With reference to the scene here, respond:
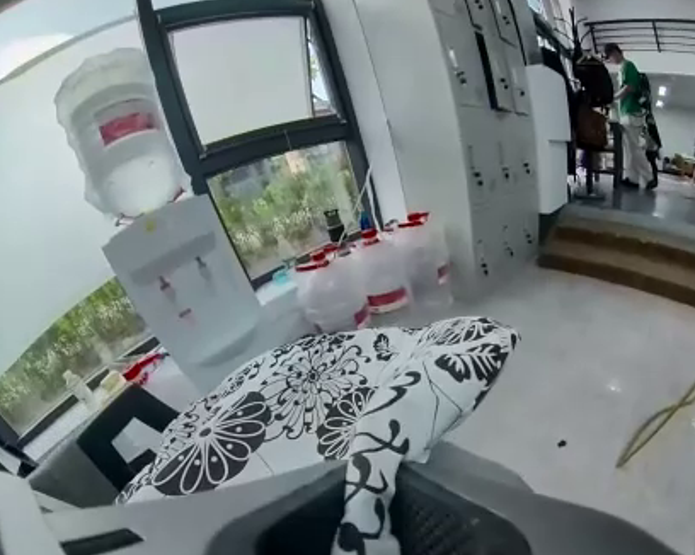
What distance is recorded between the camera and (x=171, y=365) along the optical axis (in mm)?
742

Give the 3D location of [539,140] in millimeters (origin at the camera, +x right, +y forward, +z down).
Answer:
(1169, 1353, -941)

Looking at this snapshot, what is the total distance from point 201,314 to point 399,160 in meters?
1.174

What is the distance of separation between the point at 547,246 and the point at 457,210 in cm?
88.5

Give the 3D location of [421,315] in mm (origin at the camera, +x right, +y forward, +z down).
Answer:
(365, 1229, 184)

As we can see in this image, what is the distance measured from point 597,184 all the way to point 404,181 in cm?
253.8

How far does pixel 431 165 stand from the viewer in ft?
3.872

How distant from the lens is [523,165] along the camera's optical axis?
4.255 ft

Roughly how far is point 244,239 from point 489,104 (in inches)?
55.05

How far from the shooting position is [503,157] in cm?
117.5

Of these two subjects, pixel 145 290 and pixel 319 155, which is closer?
pixel 145 290

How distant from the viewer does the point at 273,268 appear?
4.737ft

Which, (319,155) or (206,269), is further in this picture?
(319,155)

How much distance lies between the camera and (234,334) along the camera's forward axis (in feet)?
2.362

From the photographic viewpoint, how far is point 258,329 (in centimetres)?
76.4

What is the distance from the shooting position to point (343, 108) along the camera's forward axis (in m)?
1.441

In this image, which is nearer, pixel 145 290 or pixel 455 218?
pixel 145 290

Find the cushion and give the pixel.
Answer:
[300, 397]
